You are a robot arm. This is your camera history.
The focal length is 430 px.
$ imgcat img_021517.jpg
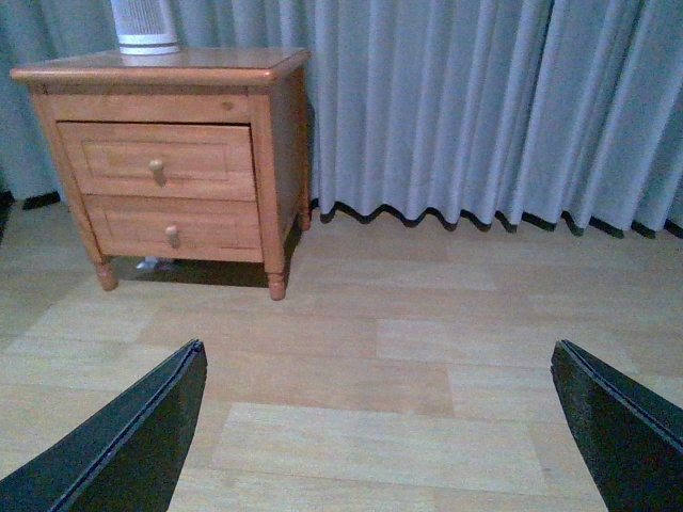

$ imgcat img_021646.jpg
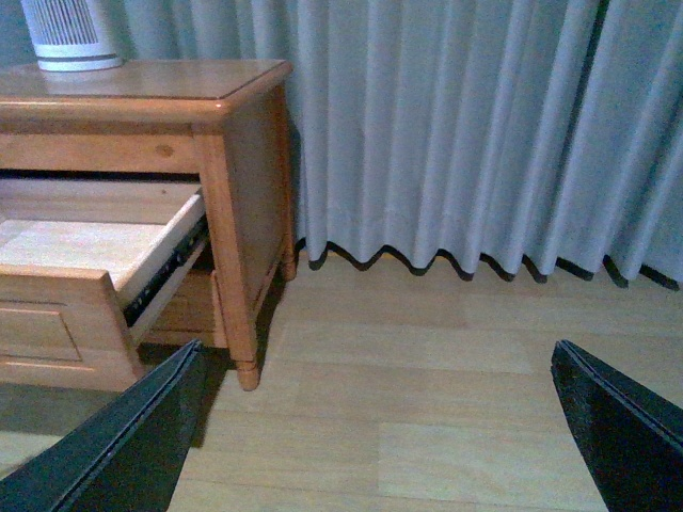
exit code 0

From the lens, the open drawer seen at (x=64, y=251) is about 533 mm away.
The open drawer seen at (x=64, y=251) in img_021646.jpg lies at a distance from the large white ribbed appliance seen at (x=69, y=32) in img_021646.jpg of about 372 mm.
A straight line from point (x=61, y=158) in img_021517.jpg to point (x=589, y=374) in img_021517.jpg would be 964 mm long.
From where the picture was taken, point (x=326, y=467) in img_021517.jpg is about 639 mm away.
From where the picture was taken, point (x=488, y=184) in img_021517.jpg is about 1131 mm away.
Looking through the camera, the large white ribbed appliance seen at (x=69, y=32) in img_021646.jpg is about 656 mm away.
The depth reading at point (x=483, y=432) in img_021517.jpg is 694 mm.
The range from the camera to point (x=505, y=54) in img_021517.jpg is 963 mm.
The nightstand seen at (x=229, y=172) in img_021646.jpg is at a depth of 543 mm.
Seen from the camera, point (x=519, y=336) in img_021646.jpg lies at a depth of 898 mm.
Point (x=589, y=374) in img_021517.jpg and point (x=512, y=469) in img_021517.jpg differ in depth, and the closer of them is point (x=589, y=374) in img_021517.jpg.
